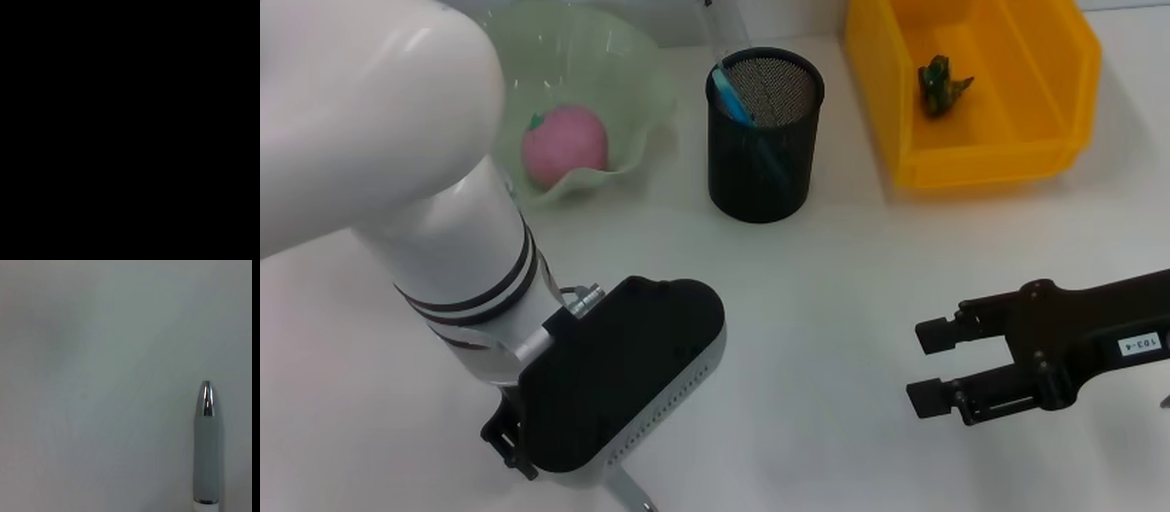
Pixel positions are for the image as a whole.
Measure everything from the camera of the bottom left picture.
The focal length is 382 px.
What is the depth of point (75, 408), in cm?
19.9
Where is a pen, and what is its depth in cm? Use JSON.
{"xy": [207, 443], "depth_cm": 18.6}
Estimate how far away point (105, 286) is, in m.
0.198
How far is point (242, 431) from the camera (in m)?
0.188
